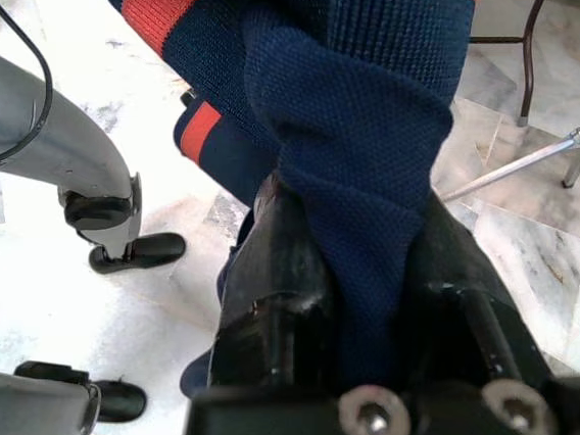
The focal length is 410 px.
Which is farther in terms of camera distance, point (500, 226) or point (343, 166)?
point (500, 226)

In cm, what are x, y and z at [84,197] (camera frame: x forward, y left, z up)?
(48.7, 24.1, 2.3)

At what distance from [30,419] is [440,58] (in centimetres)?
43.8

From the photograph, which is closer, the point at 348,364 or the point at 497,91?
the point at 348,364

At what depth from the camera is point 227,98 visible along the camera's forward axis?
9.4cm

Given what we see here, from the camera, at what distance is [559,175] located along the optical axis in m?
1.091

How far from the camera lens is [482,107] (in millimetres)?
1121

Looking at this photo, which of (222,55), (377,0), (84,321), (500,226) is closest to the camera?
(377,0)

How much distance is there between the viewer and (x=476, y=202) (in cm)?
102.0

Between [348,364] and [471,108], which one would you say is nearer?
[348,364]

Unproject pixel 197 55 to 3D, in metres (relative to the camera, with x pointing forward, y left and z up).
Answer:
(0.091, 0.020, 0.036)

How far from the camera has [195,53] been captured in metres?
0.090

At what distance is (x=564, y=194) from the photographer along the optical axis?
42.23 inches

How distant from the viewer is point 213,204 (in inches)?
35.81

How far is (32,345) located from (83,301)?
110 millimetres

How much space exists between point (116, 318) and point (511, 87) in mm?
1191

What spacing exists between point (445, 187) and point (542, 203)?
277 millimetres

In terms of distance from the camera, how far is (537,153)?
0.841 metres

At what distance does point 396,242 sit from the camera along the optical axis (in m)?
0.057

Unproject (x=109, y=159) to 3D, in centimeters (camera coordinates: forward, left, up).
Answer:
(45.9, 19.9, 6.4)

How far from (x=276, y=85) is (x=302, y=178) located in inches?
0.57

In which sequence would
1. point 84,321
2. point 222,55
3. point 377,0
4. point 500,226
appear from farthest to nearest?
point 500,226
point 84,321
point 222,55
point 377,0
